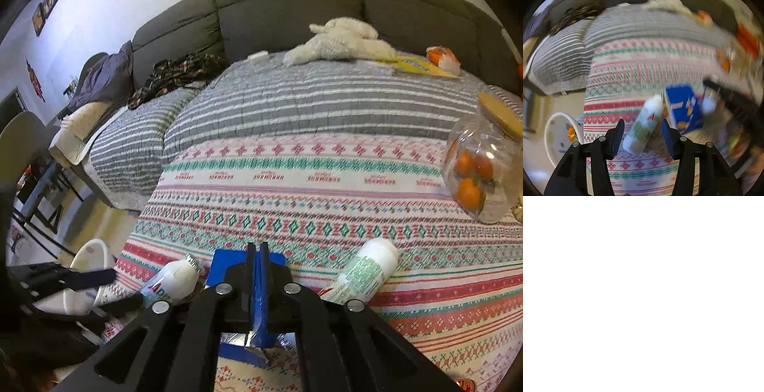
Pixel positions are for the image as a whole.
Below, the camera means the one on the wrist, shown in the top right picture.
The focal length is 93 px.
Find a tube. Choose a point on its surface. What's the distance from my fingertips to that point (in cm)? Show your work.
Where the fingertips would meet: pixel (643, 122), depth ≈ 13.1 cm
Tube: pixel (644, 125), depth ≈ 14.4 cm
Ahead = object depth - fingertip depth = 14.4 - 13.1 = 1.3 cm
Right of the fingertips ≈ 0.3 cm
Down from the fingertips ≈ 0.7 cm
Distance = sqrt(ahead^2 + right^2 + down^2) = sqrt(1.3^2 + 0.3^2 + 0.7^2) = 1.5 cm
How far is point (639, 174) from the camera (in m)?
0.136
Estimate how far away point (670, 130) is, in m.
0.095
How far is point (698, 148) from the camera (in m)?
0.064
